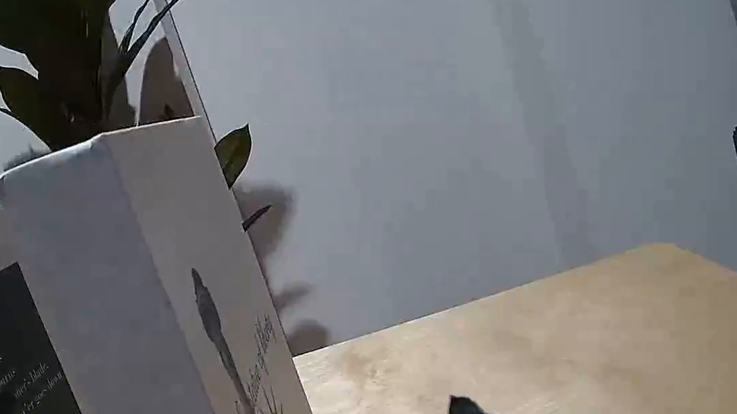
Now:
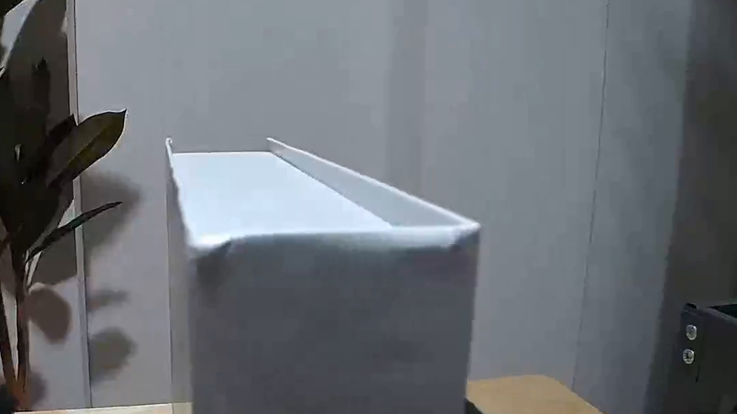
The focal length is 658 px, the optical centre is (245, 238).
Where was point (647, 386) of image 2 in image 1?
out of view
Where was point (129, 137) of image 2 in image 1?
[265, 147]
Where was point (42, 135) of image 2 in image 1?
hidden
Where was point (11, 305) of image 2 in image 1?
hidden
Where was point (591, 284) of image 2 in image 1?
out of view
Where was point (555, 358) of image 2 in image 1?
out of view
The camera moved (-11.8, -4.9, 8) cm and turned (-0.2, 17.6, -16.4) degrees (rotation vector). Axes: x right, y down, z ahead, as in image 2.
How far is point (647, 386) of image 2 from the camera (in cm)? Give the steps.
Same point in image 1: out of view, so can't triangulate
Depth by eye ≈ 203.8 cm
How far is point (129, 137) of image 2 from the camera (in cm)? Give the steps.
Same point in image 1: (265, 147)
Lens distortion: small
Corrected for the turn = (265, 147) rotated by (0.2, -17.6, 16.4) degrees = (88, 122)
Shift in x = 88 − 129 = -41 px
Pixels from centre = 88 − 245 = -157 px
Depth = (focal length × move right − pixels from centre × move ahead) ÷ shift = (658 × (-11.8) − (-157) × 8) ÷ (-41) = (-7764.4 − (-1256)) ÷ (-41) = -6508.4 ÷ (-41) = 158.7 cm
